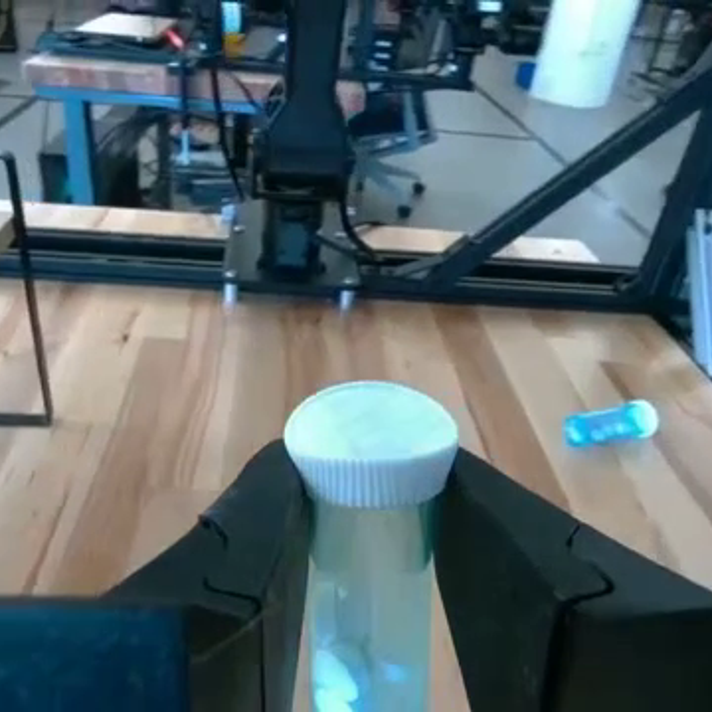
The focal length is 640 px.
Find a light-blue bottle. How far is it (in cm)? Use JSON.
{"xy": [629, 422], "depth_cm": 45.6}
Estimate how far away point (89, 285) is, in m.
0.59
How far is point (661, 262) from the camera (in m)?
0.61
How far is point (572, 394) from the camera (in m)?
0.51
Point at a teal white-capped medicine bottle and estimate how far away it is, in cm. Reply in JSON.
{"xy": [370, 434], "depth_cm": 9.5}
